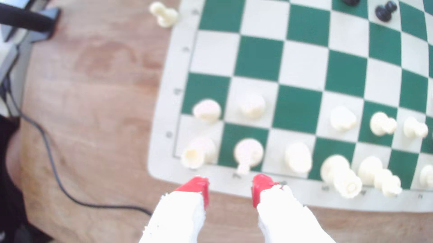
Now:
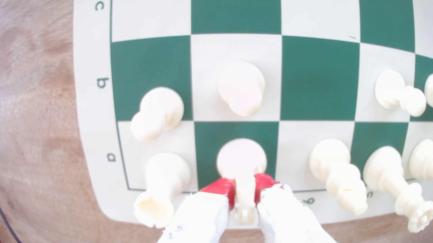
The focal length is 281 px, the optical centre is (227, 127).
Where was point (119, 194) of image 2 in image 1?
[167, 161]
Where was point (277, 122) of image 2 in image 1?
[269, 129]
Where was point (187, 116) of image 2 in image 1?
[221, 118]
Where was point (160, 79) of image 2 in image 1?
[211, 95]
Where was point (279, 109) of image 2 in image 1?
[272, 122]
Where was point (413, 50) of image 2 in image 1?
[362, 98]
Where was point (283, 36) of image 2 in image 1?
[279, 83]
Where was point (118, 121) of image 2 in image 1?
[180, 114]
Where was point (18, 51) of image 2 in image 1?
[118, 56]
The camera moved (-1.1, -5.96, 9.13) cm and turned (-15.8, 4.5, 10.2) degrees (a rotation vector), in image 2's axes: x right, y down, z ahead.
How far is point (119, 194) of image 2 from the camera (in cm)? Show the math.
Match in image 1: (167, 161)
Lens distortion: too large to triangulate
Depth ≈ 13.4 cm
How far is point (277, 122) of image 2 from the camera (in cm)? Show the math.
Match in image 1: (269, 129)
Lens distortion: small
Corrected for the turn = (269, 129) rotated by (15.8, -4.5, -10.2) degrees = (240, 44)
Shift in y = 44 − 122 = -78 px
Pixels from centre = 44 − 127 = -83 px
Depth = (focal length × move down − pixels from centre × move ahead) ÷ shift = (281 × (-5.96) − (-83) × 9.13) ÷ (-78) = (-1674.76 − (-757.79)) ÷ (-78) = -916.97 ÷ (-78) = 11.8 cm
